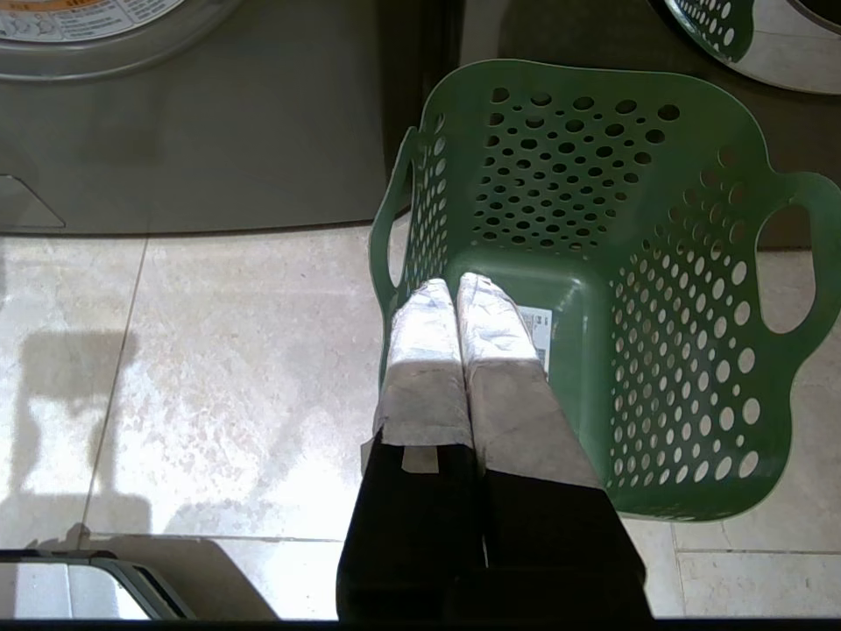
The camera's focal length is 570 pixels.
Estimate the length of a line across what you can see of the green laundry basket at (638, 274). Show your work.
Physical size ≈ 35.4 cm
Edge pixels: (425, 106), (790, 394)
Size in the image = √((790 − 425)² + (394 − 106)²) = 465 px
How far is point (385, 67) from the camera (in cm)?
53.6
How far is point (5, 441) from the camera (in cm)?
66.8
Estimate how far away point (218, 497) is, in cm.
64.4
